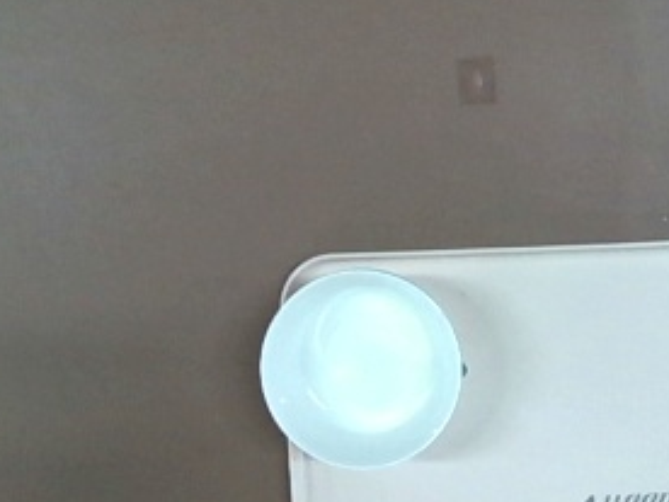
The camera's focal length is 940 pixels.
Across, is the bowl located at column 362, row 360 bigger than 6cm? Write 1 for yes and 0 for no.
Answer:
1
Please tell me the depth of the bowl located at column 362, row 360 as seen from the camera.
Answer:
592mm.
